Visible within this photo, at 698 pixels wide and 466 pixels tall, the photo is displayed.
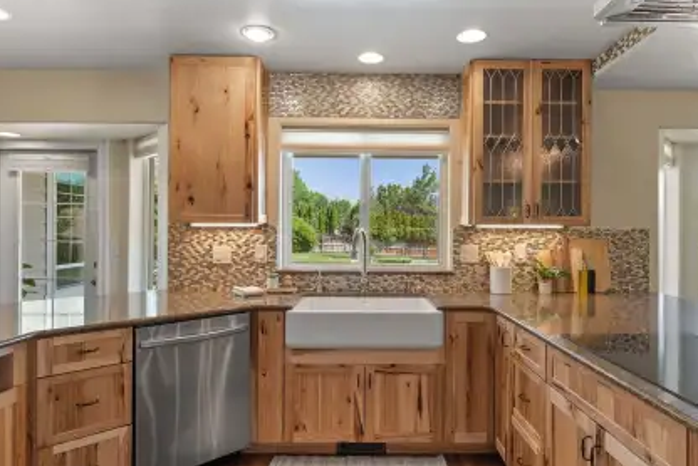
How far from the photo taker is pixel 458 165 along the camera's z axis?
11.3 ft

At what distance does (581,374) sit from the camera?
1.71 m

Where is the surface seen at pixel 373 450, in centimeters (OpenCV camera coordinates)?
(14, 123, 295)

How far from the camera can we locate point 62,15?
2.60 meters

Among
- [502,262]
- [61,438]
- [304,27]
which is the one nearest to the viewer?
[61,438]

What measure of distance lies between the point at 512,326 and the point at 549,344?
0.57 metres

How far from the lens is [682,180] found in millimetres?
3773

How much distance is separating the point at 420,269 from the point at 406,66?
52.0 inches

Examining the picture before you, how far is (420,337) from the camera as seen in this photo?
2833mm

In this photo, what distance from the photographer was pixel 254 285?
3.50m

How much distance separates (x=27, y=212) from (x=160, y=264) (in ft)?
5.19

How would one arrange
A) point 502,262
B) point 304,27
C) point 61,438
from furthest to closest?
point 502,262, point 304,27, point 61,438

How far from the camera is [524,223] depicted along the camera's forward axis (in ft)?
10.4

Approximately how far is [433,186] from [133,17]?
206 centimetres

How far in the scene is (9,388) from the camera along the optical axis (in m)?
2.07

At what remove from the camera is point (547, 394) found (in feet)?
6.64

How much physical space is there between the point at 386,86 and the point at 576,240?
162cm

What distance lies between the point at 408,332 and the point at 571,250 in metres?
1.32

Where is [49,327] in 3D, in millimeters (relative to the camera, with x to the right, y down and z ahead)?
(-1238, 392, 2219)

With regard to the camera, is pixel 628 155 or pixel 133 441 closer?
pixel 133 441

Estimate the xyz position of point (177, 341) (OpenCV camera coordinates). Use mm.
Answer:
(-845, 533, 2617)

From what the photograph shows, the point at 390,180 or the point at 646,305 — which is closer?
the point at 646,305

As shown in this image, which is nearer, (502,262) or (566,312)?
(566,312)
